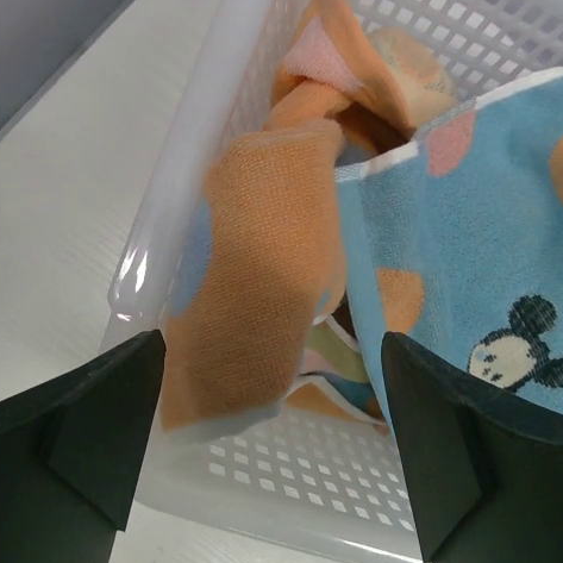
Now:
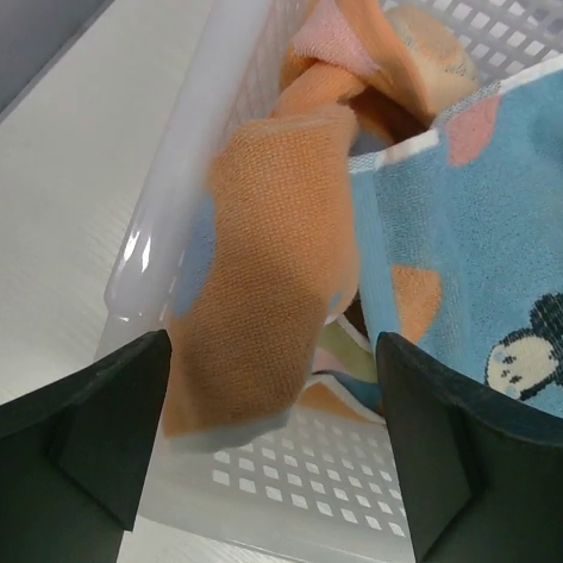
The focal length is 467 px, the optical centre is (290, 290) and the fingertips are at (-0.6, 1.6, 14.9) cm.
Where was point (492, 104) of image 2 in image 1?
[469, 118]
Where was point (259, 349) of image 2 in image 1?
[253, 343]
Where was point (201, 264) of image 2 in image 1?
[198, 266]
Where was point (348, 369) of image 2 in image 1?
[337, 370]
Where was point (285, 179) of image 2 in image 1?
[276, 186]
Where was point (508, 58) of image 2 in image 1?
[485, 76]
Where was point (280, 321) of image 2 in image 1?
[272, 317]
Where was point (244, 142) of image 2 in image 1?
[239, 153]
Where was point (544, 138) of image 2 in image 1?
[518, 150]
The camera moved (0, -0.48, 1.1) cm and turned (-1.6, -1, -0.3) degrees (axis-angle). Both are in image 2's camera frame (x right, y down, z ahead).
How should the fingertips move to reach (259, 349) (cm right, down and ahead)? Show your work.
In image 1: (253, 343)
Lens distortion: small
Without the rotation = (253, 343) rotated by (1.6, 1, 0.3) degrees = (261, 330)
Disparity in y = 330 − 349 = -19 px
Pixels from centre = 330 − 290 = 40 px
Depth = (focal length × move down − pixels from centre × move ahead) ÷ disparity = (467 × (-0.48) − 40 × 1.1) ÷ (-19) = (-224.16 − 44) ÷ (-19) = -268.16 ÷ (-19) = 14.1 cm
Right of the camera = (x − centre x) × depth ÷ focal length = (259 − 290) × 14.1 ÷ 467 = -0.9 cm
Down from the camera = (y − centre y) × depth ÷ focal length = (349 − 290) × 14.1 ÷ 467 = 1.8 cm
From the fingertips = (right, down, depth) − fingertips = (-0.9, 1.8, 14.1) − (-0.6, 1.6, 14.9) = (-0.3, 0.2, -0.8) cm
If I closed now, would that point be between the fingertips? yes
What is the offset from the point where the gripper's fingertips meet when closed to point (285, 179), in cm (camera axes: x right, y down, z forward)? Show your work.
In image 1: (276, 186)
Lens distortion: small
Without the rotation = (276, 186) rotated by (1.6, 1, 0.3) degrees = (285, 172)
Disparity in y = 172 − 179 = -7 px, too small to triangulate
Depth ≈ 13.6 cm
Right of the camera = (x − centre x) × depth ÷ focal length = (285 − 290) × 13.6 ÷ 467 = -0.1 cm
Down from the camera = (y − centre y) × depth ÷ focal length = (179 − 290) × 13.6 ÷ 467 = -3.2 cm
From the fingertips = (right, down, depth) − fingertips = (-0.1, -3.2, 13.6) − (-0.6, 1.6, 14.9) = (0.5, -4.8, -1.3) cm
If I closed now, would that point be between the fingertips? no
